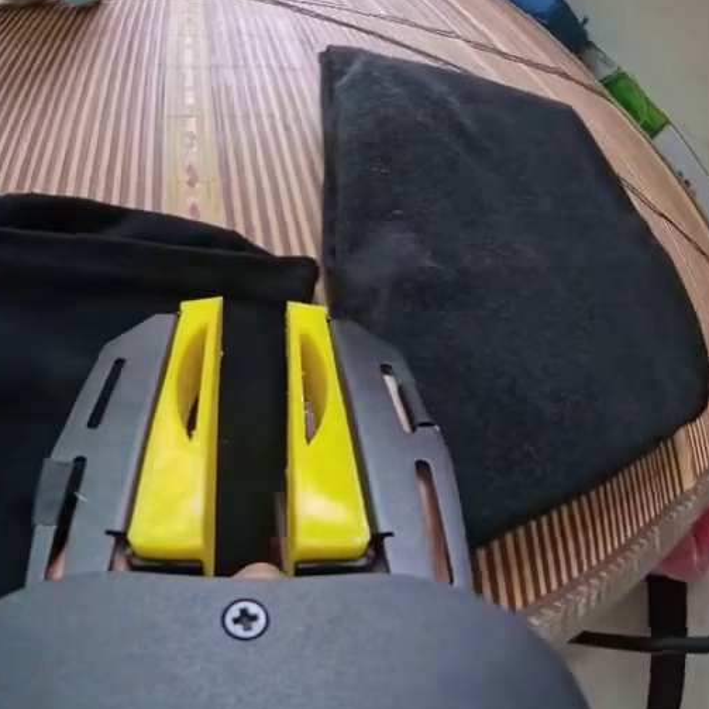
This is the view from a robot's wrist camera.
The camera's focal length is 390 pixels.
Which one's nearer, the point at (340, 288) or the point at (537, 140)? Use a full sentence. Looking at the point at (340, 288) and the point at (537, 140), what sits nearer the lens is the point at (340, 288).
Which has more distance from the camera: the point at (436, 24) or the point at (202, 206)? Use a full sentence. Comparing the point at (436, 24) and the point at (202, 206), the more distant object is the point at (436, 24).
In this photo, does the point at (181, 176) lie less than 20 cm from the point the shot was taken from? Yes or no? no
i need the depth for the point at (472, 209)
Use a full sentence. The camera sees the point at (472, 209) at a depth of 26.3 cm.
